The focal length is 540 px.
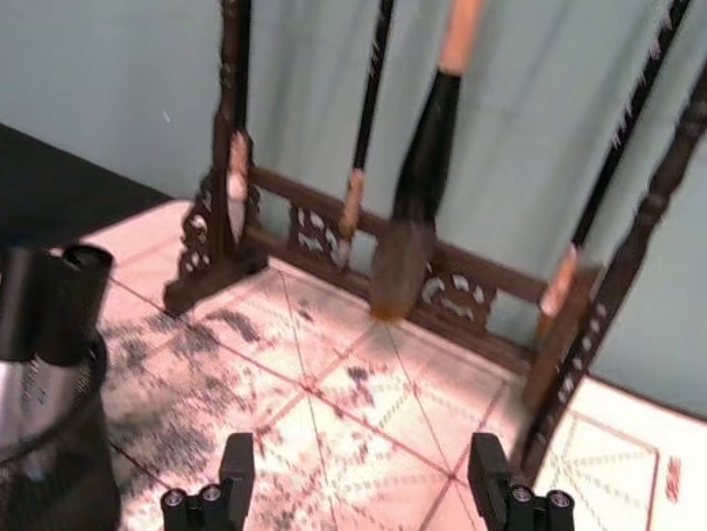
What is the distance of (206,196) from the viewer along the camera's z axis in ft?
1.168

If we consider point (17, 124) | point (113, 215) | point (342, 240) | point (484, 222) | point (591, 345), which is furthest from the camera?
point (17, 124)

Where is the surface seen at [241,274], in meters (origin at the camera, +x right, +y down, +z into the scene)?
(-0.086, 0.007, 0.410)

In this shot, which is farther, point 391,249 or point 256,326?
point 256,326

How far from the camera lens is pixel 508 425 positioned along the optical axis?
33.9 centimetres

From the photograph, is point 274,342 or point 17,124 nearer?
point 274,342

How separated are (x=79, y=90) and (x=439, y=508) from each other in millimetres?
535

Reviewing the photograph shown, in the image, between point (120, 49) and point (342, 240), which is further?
point (120, 49)

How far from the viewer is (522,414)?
13.79 inches

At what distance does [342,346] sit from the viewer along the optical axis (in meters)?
0.380

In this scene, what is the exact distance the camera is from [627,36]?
1.023ft

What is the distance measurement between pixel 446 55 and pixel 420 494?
8.64 inches

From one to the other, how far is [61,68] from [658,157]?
56.2 centimetres

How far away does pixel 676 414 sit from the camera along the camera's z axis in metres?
0.367

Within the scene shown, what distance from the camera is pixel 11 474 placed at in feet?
0.559

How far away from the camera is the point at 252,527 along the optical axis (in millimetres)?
251

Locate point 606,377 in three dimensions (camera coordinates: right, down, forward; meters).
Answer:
(0.180, 0.080, 0.382)

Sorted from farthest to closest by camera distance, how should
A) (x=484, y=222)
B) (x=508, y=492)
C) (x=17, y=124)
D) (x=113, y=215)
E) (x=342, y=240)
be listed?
(x=17, y=124) > (x=113, y=215) > (x=484, y=222) > (x=342, y=240) > (x=508, y=492)

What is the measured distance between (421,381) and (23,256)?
0.252 meters

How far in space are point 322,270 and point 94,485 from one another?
182mm

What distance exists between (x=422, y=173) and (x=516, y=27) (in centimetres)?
14.3

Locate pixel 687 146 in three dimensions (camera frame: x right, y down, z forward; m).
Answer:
(0.134, -0.048, 0.219)

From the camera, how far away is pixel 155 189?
21.57 inches
